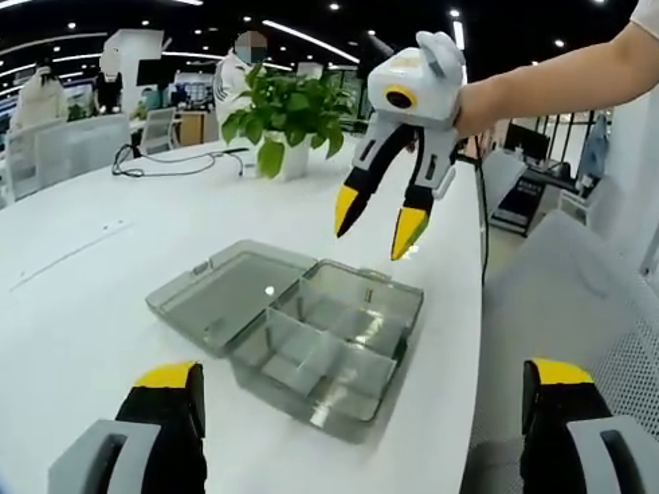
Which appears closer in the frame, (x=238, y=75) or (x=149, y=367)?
(x=149, y=367)

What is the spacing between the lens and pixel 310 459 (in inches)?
6.10

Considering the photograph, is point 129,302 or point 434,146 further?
point 129,302

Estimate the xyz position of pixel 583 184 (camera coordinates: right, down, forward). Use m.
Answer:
(2.409, -0.599, 1.846)

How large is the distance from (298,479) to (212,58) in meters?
6.032

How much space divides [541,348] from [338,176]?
69.9 cm

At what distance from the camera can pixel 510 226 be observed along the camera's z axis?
8.481 ft

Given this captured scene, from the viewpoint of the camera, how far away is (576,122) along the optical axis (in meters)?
2.888

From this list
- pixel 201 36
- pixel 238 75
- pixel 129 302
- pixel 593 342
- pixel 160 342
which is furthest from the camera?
pixel 201 36

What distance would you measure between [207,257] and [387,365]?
0.942 ft

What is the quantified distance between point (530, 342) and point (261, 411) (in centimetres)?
25.7

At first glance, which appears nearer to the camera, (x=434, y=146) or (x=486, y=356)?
(x=434, y=146)

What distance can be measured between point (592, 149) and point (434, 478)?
3.042 m

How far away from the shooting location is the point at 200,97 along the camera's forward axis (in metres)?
4.257

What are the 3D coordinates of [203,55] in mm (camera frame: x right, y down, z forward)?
(-2552, -3613, 4135)

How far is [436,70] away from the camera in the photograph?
0.590 ft

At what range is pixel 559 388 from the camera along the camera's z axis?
62 mm

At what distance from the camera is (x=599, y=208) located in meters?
1.537

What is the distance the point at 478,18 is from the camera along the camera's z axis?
259.2 centimetres

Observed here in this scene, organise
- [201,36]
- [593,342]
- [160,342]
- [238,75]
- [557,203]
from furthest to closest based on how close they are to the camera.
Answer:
[201,36] → [557,203] → [238,75] → [160,342] → [593,342]

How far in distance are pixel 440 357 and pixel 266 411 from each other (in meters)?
0.171

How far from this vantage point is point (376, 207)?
0.609 metres

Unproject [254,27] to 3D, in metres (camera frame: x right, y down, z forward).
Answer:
(-1.485, -3.896, 3.828)
